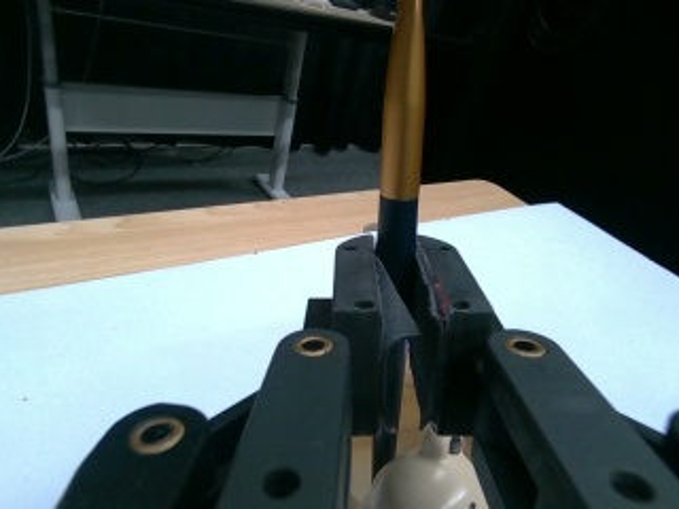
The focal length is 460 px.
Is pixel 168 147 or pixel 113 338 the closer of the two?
pixel 113 338

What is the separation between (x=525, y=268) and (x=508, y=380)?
14.36 inches

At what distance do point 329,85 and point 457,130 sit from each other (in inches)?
35.81

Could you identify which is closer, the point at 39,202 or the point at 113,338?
the point at 113,338

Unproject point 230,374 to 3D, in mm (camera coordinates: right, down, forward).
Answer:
(-56, 62, 237)

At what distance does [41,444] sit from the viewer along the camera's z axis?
0.614 ft

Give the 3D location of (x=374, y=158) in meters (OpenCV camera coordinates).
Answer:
(0.193, -0.530, 2.529)

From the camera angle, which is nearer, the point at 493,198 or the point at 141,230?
the point at 141,230

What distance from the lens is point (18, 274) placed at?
283 mm

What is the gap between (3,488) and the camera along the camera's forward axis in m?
0.171

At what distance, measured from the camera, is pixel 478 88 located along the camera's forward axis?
1.326 metres

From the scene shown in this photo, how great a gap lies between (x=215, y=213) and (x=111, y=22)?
122.8cm

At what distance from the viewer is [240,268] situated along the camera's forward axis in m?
0.312

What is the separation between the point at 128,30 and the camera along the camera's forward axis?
1.337 meters

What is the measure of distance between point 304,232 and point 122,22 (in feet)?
4.165

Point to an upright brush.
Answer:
(402, 117)

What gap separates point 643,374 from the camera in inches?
12.26

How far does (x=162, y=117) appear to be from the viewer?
1.518m
